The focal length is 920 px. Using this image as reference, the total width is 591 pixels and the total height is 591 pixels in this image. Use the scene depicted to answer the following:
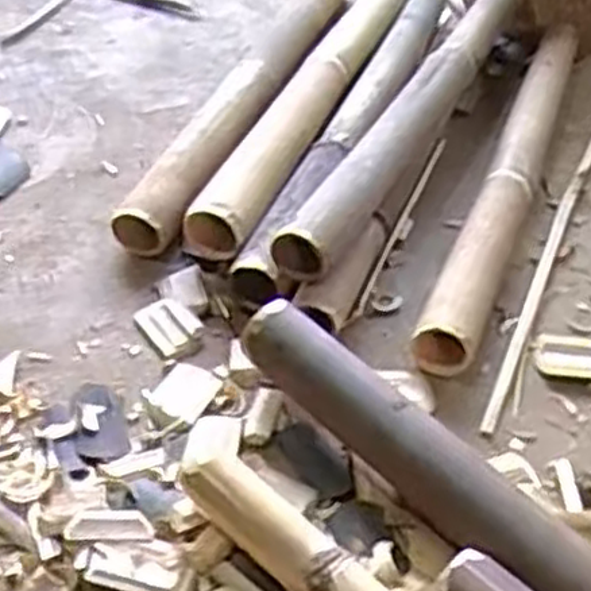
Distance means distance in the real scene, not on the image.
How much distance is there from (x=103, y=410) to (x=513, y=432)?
31.7cm

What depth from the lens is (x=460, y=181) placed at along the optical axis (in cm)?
96.7

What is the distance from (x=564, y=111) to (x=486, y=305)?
0.399 m

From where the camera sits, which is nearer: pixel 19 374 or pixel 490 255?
pixel 19 374

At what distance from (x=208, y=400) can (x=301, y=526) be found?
0.531ft

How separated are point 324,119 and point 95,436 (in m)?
0.431

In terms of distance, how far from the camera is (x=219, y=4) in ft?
3.945

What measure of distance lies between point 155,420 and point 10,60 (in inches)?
21.58

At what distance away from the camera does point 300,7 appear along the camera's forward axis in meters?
1.123

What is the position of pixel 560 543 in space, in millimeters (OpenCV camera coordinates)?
(166, 155, 590)

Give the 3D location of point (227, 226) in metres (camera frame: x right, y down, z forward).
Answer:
(-0.058, -0.059, 0.782)

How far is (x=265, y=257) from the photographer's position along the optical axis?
784 mm

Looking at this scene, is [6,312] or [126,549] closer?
[126,549]

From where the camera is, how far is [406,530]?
0.637 metres

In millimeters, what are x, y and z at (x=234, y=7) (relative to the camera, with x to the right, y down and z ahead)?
(-81, -380, 1193)

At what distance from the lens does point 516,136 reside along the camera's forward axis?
0.945 meters

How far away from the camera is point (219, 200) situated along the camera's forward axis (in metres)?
0.787

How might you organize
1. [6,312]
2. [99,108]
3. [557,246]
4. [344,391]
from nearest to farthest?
[344,391] → [6,312] → [557,246] → [99,108]

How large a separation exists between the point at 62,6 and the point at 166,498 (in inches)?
28.65

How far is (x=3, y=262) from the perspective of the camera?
0.803 metres

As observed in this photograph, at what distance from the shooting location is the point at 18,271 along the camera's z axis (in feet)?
2.603

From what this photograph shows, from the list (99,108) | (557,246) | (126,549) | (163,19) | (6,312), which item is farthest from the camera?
(163,19)

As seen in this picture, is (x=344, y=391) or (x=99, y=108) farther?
(x=99, y=108)
